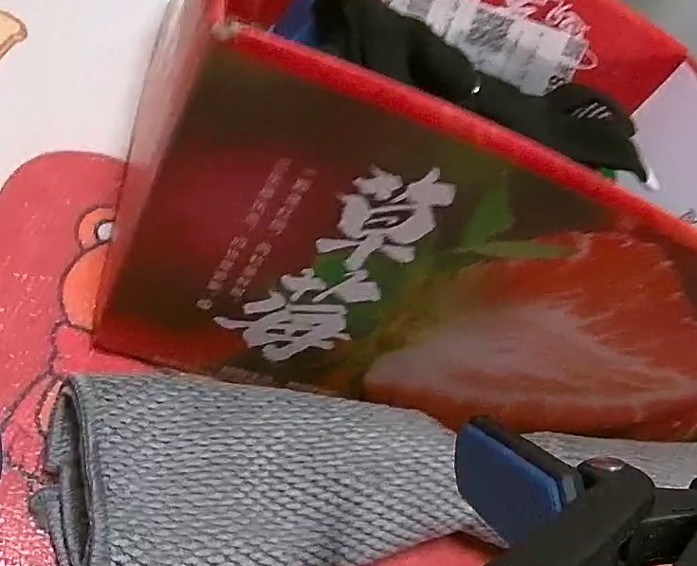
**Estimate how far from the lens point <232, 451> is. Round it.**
From where the picture was taken, point <232, 451> is about 20 cm away.

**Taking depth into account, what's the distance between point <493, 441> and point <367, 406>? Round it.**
The vector from point <493, 441> to point <367, 406> has a length of 11 cm.

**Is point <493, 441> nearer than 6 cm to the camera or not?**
No.

